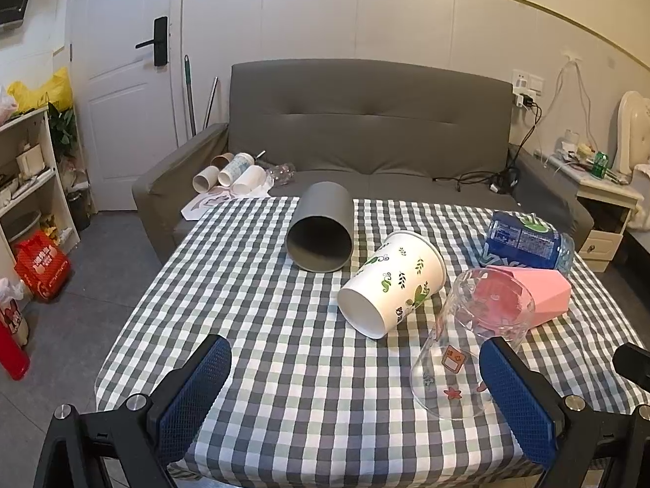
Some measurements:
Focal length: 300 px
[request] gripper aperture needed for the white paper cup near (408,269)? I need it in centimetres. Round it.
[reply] Best guess: 6 centimetres.
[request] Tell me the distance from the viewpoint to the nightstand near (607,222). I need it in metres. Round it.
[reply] Approximately 1.07 metres.
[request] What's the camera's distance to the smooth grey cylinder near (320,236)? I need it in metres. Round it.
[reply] Approximately 0.37 metres.
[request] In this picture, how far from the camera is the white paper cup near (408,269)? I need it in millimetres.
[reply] Close to 247 millimetres.
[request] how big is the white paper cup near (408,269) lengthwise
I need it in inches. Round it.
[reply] I'd put the white paper cup near (408,269) at 4 inches.
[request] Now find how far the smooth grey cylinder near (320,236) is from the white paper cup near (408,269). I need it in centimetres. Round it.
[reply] Looks like 15 centimetres.
